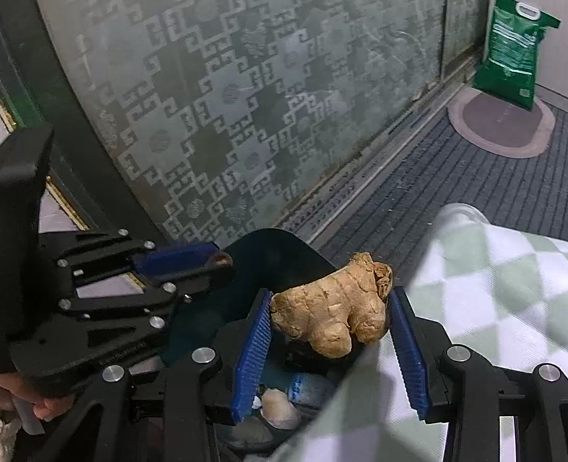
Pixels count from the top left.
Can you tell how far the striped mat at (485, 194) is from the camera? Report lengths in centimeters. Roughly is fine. 70 cm or so.
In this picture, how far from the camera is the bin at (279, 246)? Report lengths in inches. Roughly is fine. Roughly 16 in.
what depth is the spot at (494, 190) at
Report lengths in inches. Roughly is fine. 28 in.
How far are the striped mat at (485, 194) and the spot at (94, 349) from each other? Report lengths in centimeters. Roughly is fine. Around 85 cm.
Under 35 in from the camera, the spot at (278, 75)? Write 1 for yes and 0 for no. 1
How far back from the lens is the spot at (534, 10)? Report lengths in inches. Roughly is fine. 26 in.
